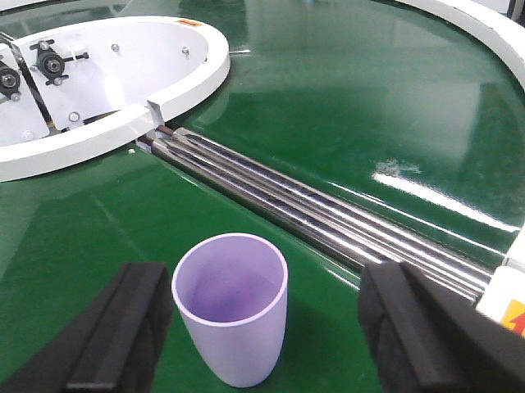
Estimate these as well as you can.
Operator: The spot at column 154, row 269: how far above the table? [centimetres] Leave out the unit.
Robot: 23.4
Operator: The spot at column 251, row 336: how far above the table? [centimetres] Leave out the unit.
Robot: 8.4
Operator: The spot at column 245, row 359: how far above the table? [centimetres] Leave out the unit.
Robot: 5.7
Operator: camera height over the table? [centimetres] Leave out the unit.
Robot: 31.7
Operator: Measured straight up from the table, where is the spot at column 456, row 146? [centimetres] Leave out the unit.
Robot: 0.0
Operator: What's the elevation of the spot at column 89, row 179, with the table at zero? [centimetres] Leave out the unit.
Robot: 0.0
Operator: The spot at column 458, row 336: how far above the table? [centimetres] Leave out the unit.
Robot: 24.2
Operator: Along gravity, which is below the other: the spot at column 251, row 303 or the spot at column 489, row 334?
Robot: spot at column 251, row 303
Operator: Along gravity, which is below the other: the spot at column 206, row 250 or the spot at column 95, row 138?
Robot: spot at column 95, row 138
